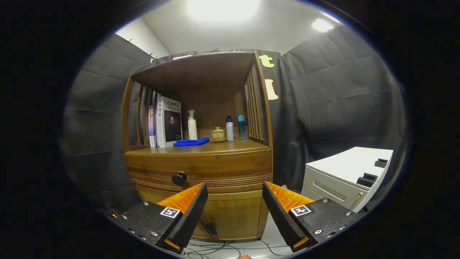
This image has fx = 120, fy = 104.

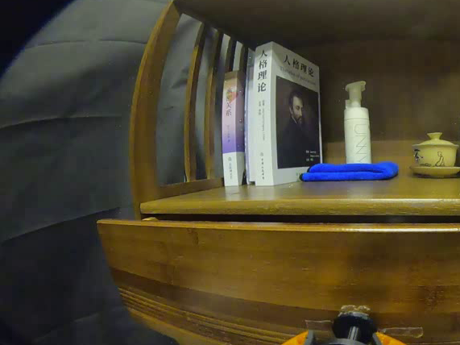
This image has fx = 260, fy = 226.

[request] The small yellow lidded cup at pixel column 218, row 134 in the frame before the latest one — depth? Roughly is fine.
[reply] It's about 54 cm away.
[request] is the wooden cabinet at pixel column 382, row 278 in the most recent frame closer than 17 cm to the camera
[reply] yep
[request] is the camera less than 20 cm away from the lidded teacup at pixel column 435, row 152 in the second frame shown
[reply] nope
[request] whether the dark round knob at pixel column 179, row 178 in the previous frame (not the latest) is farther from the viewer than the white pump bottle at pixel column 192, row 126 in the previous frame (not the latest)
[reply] nope
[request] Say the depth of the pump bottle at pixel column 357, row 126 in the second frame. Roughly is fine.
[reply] About 40 cm.
